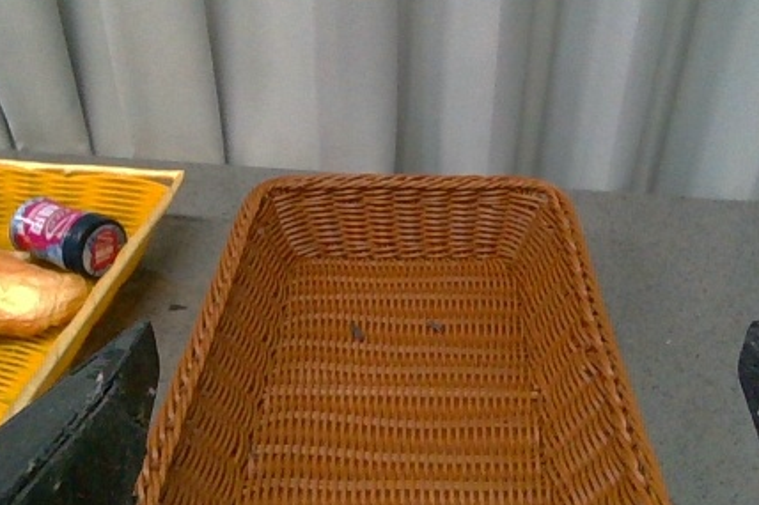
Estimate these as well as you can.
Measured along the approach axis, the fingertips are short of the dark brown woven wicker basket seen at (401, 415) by 212 millimeters.
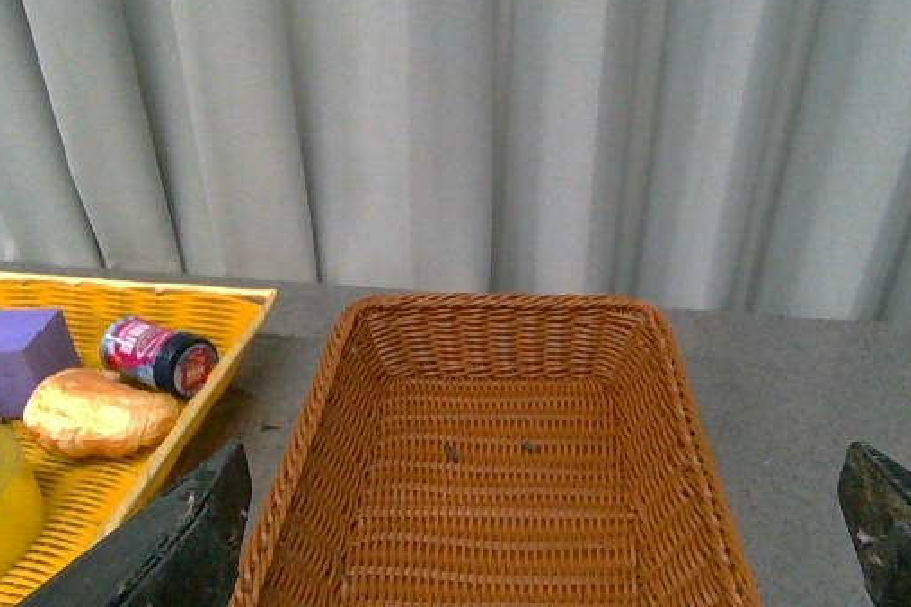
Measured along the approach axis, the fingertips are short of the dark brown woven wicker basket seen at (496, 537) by 212 millimeters.
